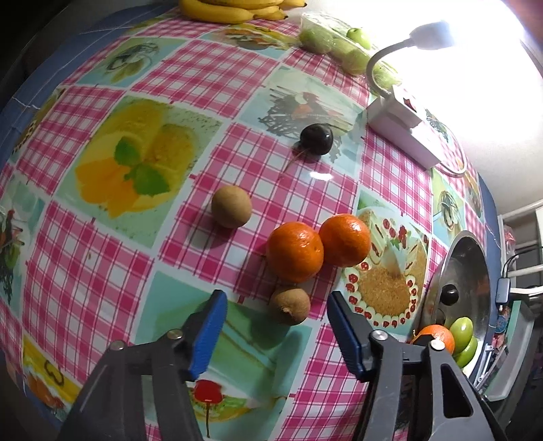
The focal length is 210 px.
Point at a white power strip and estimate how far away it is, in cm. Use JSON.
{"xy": [396, 117], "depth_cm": 17.2}
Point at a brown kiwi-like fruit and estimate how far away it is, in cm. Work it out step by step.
Position in the image: (289, 304)
Edge pixels: (269, 306), (310, 306)
Size in pixels = 310 - 269 = 41 px
True size: about 2.3 cm
Depth = focal length * true size / size in pixels = 210 * 2.3 / 41 = 11.8 cm
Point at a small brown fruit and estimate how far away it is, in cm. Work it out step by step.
Position in the image: (230, 203)
Edge pixels: (231, 185), (231, 228)
Size in pixels = 228 - 185 = 43 px
True size: about 2.5 cm
Depth = focal length * true size / size in pixels = 210 * 2.5 / 43 = 12.2 cm
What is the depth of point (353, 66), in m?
0.20
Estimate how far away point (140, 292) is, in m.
0.11
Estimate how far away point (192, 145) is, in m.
0.14
